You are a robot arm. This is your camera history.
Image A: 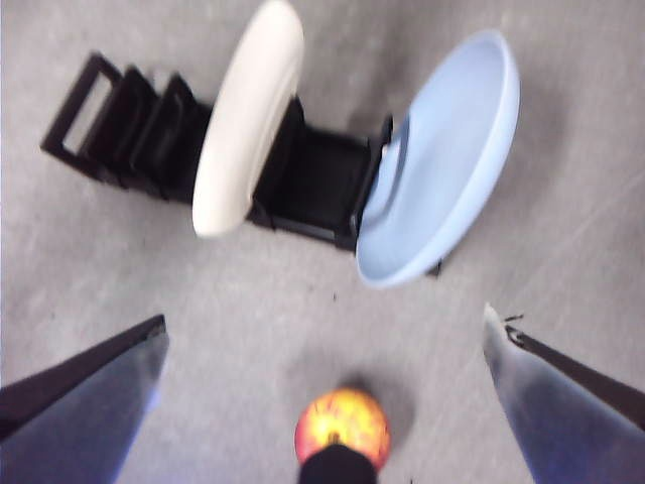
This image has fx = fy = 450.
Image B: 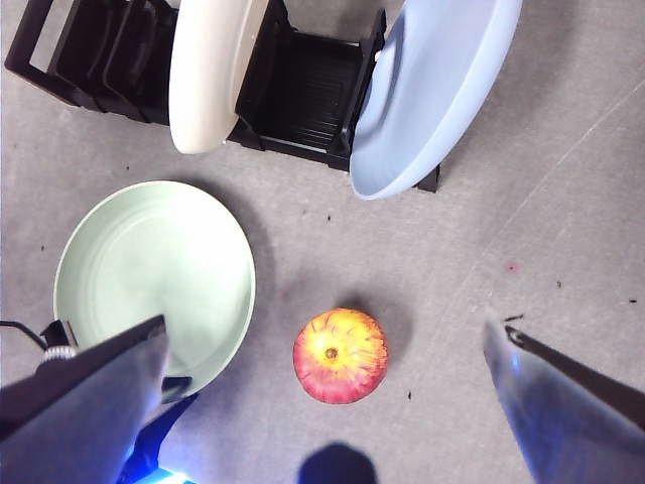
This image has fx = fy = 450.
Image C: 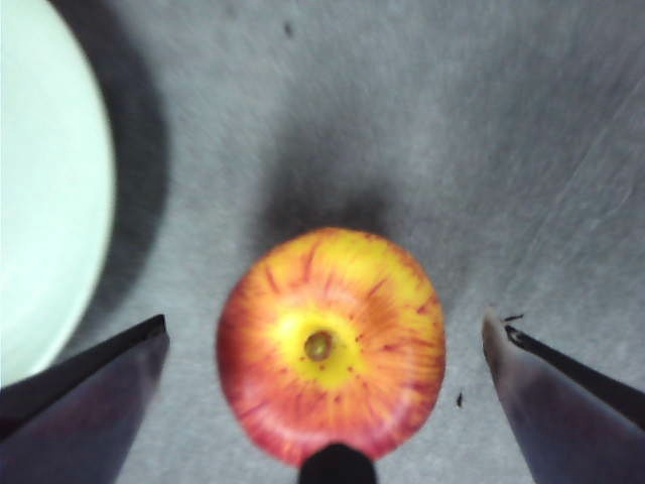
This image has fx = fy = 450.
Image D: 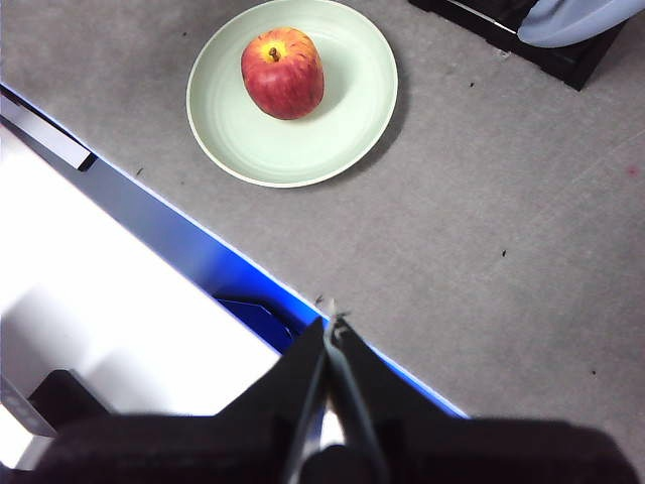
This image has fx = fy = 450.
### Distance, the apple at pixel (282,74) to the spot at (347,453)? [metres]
0.348

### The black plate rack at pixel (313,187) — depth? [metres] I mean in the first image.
0.453

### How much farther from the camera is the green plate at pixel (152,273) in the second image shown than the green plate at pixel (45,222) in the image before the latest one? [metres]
0.252

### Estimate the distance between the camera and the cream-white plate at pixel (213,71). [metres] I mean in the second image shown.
0.277

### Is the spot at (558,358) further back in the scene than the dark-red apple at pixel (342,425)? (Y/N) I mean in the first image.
N.

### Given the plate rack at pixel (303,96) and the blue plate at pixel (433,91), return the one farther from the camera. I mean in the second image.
plate rack

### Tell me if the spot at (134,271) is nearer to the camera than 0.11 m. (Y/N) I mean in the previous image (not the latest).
N.

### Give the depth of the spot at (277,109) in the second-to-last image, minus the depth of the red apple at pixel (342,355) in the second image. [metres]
-0.142

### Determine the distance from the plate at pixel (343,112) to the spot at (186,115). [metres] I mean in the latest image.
0.156

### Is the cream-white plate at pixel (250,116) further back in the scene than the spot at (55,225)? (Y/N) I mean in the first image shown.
N.

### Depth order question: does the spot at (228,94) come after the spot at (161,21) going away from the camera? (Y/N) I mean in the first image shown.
N.

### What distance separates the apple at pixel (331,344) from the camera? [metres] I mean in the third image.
0.124

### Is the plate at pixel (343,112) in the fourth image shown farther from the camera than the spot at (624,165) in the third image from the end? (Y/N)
Y.

